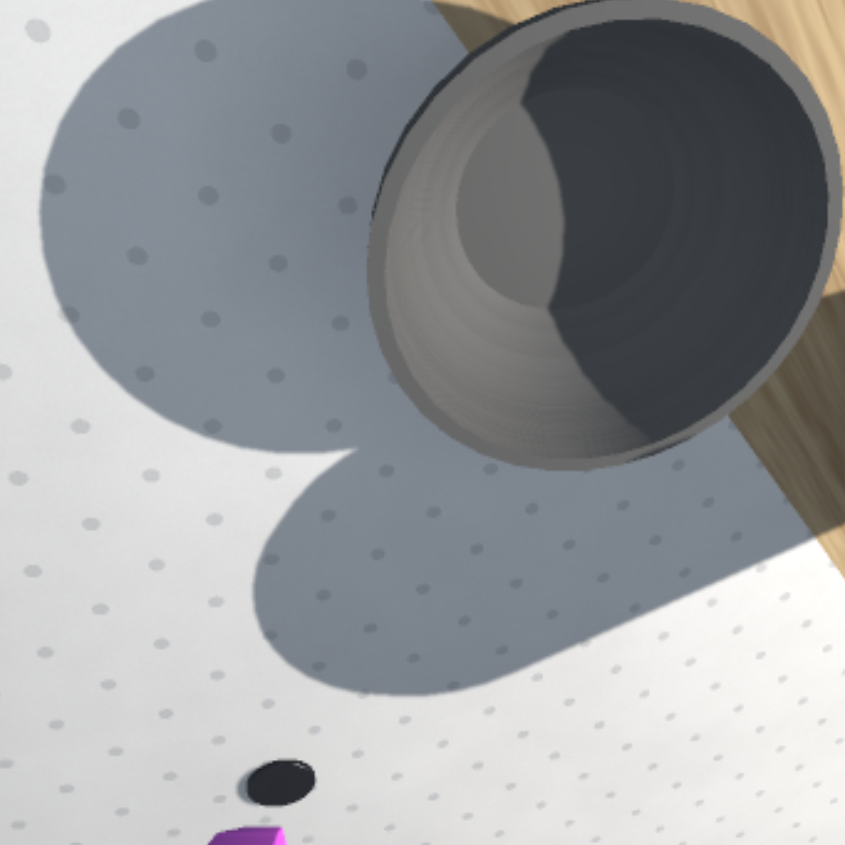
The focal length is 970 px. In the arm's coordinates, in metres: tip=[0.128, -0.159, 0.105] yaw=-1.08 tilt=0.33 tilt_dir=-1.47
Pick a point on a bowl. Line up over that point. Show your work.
Bowl: pixel (603, 231)
Going straight down, the gripper lands at: (448, 383)
Offset right in the image ~ 0.034 m
Offset up in the image ~ 0.033 m
Image right, in the arm's axes = (cos(yaw), sin(yaw)) = (cos(-1.08), sin(-1.08)) = (0.471, -0.882)
Image up, in the arm's axes = (-sin(yaw), cos(yaw)) = (0.882, 0.471)
Move = offset right * image right + offset up * image up = 0.034 * (0.471, -0.882) + 0.033 * (0.882, 0.471) = (0.045, -0.014) m
New position = tip + move = (0.128, -0.159) + (0.045, -0.014) = (0.173, -0.173) m
Length of the move = sqrt(0.045**2 + (-0.014)**2) = 0.047 m
Already lined up (within 0.02 m)? 0.047 >= 0.02, so no
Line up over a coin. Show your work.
Coin: pixel (281, 781)
Going straight down, the gripper lands at: (448, 383)
Offset right in the image ~ -0.061 m
Offset up in the image ~ -0.120 m
Image right, in the arm's axes = (cos(yaw), sin(yaw)) = (cos(-1.08), sin(-1.08)) = (0.471, -0.882)
Image up, in the arm's axes = (-sin(yaw), cos(yaw)) = (0.882, 0.471)
Move = offset right * image right + offset up * image up = -0.061 * (0.471, -0.882) + (-0.120) * (0.882, 0.471) = (-0.135, -0.003) m
New position = tip + move = (0.128, -0.159) + (-0.135, -0.003) = (-0.007, -0.162) m
Length of the move = sqrt((-0.135)**2 + (-0.003)**2) = 0.135 m
Already lined up (within 0.02 m)? 0.135 >= 0.02, so no
